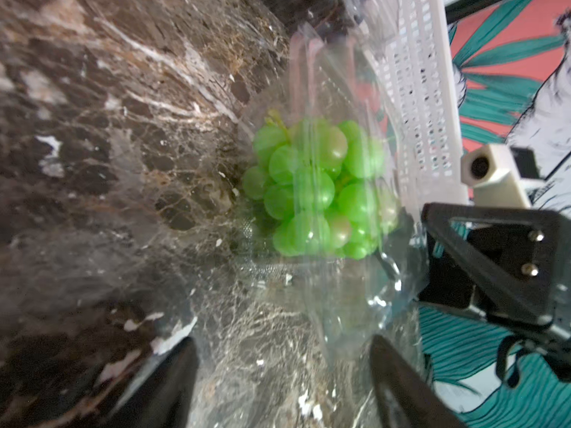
Can you tell how far pixel column 534, row 272 is from the camera (centimetres)? -> 14.6
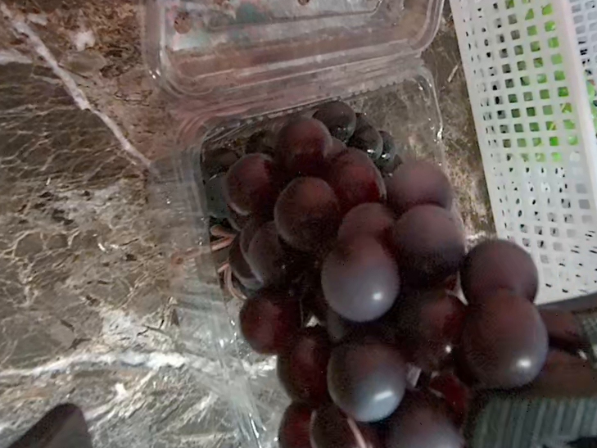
Can you tell how far pixel column 563, row 329 is from the camera (centimetres)? -> 11.6
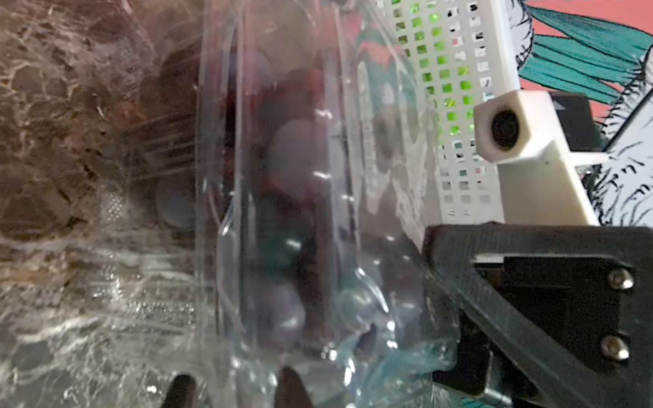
Can you tell how far pixel column 92, row 46 is from the camera (centimetres)? -> 13.6
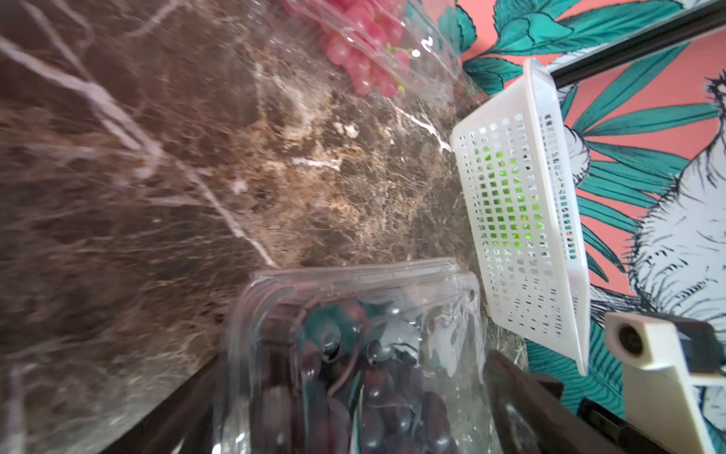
Can you tell how far pixel column 480, row 149 is from the camera (centimetres)? -> 31.7
